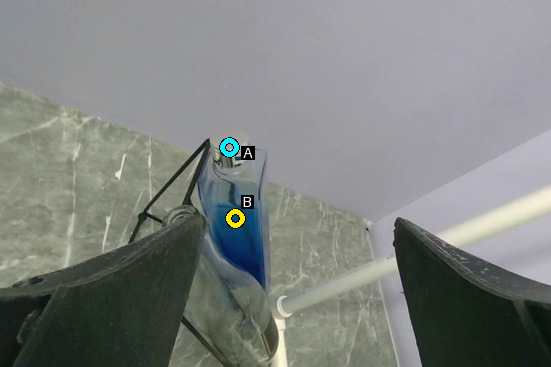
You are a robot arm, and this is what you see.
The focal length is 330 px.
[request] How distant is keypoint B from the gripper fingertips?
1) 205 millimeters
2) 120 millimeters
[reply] 1
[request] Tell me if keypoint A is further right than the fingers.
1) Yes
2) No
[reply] 2
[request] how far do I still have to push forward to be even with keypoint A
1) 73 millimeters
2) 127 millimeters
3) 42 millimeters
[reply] 2
